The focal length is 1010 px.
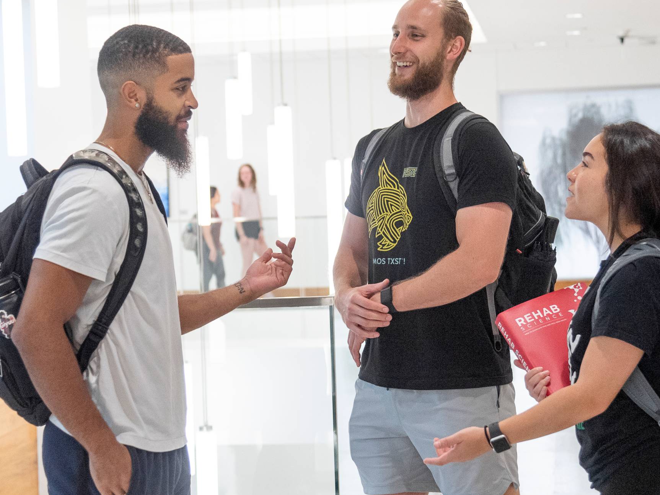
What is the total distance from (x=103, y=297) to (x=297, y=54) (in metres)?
13.3

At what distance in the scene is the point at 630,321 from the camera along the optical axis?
1628mm

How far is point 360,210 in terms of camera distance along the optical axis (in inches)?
90.9

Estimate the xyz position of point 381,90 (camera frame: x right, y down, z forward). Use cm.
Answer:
(77, -233, 1494)

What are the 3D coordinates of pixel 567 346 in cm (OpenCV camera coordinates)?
(43, 18, 186)

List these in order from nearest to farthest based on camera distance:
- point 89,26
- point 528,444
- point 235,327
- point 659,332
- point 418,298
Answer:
point 659,332, point 418,298, point 235,327, point 528,444, point 89,26

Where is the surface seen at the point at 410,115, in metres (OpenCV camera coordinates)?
(0.17, -0.29, 2.18)

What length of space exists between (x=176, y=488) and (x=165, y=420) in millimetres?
151

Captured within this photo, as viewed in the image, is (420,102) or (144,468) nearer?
(144,468)

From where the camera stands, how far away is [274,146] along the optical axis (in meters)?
7.97

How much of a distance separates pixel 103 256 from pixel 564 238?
13.5 m

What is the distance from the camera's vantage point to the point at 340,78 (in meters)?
15.0

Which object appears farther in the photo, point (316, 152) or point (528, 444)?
point (316, 152)

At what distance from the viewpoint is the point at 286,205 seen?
281 inches

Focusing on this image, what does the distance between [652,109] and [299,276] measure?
664 cm

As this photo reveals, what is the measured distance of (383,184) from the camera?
7.11 ft

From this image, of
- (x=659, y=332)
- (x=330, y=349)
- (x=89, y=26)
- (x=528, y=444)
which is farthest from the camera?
(x=89, y=26)

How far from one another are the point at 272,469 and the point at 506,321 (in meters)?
1.11

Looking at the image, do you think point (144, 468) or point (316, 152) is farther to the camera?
point (316, 152)

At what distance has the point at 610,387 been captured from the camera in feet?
5.37

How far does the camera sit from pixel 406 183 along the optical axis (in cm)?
211

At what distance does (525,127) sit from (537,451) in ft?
32.2

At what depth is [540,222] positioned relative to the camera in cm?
214
